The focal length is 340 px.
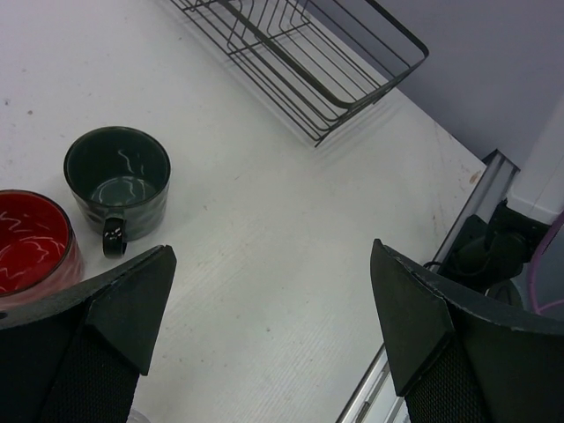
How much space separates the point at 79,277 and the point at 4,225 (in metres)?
0.075

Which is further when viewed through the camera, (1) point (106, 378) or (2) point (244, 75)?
(2) point (244, 75)

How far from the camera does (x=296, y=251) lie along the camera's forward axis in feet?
1.414

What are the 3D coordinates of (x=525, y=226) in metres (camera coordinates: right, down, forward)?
(0.260, 0.013, 0.371)

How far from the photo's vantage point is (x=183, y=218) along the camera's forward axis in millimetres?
402

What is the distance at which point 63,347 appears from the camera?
0.078 meters

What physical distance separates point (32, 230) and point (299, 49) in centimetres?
50.5

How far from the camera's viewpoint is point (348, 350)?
39.6cm

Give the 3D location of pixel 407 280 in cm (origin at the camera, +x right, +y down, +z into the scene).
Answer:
(4.0, 2.2, 11.4)

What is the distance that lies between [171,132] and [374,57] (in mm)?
448

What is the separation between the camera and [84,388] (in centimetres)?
8.6

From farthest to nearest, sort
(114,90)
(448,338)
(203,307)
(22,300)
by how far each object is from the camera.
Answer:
(114,90) > (203,307) > (22,300) > (448,338)

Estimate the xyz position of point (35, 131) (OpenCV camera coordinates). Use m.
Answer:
(-0.289, -0.095, 0.389)

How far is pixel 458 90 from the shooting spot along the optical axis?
0.633 meters

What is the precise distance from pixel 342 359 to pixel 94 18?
0.576 m

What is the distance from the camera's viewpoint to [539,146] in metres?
0.334

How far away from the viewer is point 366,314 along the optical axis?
1.390 ft

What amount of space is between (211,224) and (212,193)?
43mm

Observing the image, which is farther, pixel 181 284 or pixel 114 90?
pixel 114 90

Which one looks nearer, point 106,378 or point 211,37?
point 106,378

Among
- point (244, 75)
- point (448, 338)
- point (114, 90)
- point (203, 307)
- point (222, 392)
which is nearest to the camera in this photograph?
point (448, 338)

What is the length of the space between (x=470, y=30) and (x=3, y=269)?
0.716 m

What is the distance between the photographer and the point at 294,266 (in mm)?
421
